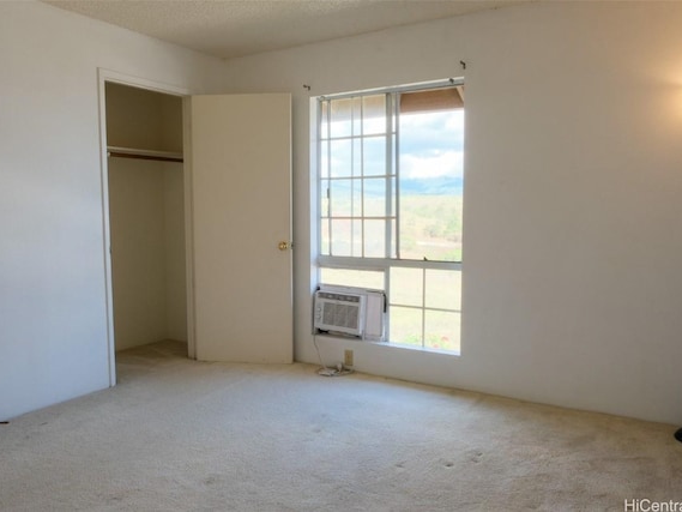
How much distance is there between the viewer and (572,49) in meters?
3.15

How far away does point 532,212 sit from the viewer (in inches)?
131

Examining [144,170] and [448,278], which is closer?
[448,278]

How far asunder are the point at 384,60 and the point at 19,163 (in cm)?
242

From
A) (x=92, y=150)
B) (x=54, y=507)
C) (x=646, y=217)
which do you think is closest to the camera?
(x=54, y=507)

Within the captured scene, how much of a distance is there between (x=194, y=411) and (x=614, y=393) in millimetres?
2491

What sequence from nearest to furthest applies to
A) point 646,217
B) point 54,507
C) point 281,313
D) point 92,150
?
point 54,507
point 646,217
point 92,150
point 281,313

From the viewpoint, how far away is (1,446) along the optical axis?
2806 millimetres

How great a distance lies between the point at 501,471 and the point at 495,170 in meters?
1.81

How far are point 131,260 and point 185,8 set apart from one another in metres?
2.36

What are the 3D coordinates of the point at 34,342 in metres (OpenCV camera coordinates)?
(-1.89, 0.53, 3.31)

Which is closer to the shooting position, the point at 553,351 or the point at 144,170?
the point at 553,351

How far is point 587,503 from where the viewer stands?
7.39 ft

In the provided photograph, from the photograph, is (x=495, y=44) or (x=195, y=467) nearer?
(x=195, y=467)

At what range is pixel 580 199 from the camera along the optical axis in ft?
10.4

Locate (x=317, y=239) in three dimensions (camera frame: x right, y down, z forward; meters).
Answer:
(-0.19, -0.13, 4.28)

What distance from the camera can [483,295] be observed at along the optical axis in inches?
139

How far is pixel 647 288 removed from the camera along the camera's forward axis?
119 inches

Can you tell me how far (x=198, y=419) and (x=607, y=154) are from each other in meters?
2.82

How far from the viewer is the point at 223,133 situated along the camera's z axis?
4200 mm

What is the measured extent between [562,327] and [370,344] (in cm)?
135

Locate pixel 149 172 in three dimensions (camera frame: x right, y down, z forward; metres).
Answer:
(-1.75, -0.77, 4.92)

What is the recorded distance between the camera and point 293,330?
4315 millimetres
